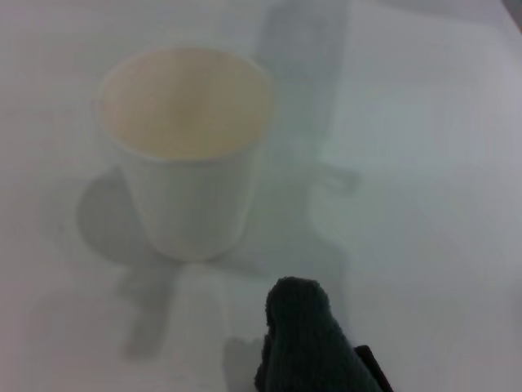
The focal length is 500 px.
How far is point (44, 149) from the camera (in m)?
0.278
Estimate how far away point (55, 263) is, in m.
0.234
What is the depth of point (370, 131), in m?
0.309
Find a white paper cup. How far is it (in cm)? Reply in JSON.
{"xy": [187, 163], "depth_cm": 17.4}
